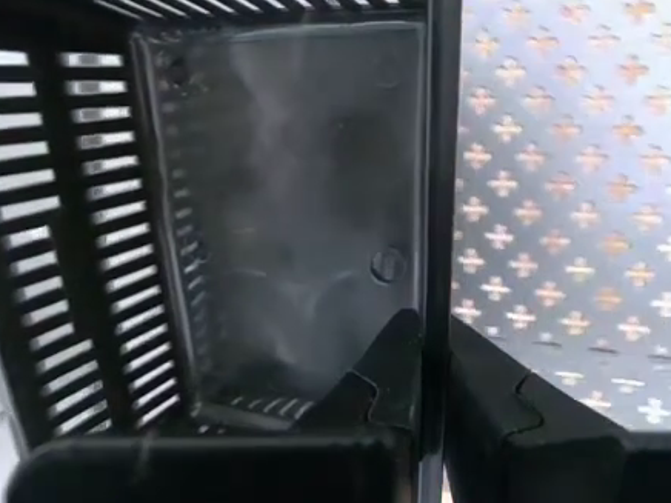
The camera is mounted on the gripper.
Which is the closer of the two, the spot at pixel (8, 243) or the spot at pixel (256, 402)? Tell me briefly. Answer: The spot at pixel (8, 243), I think.
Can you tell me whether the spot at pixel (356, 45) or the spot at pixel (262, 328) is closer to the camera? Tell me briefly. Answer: That's the spot at pixel (356, 45).
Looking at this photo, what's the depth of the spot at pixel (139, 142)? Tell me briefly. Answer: 209mm from the camera.
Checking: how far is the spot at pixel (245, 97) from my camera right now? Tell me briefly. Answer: The spot at pixel (245, 97) sits about 199mm away.
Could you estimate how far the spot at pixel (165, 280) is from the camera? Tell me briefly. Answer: That's 215mm.
